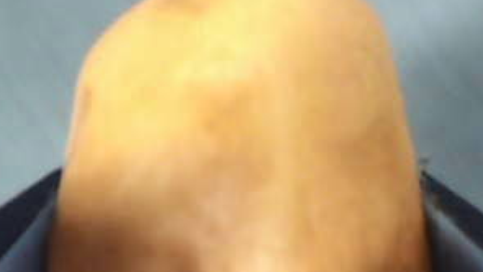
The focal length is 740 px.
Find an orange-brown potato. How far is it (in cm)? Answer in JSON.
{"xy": [238, 236], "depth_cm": 8.8}
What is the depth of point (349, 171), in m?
0.098
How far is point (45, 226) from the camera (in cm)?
10.8
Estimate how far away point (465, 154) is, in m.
0.352
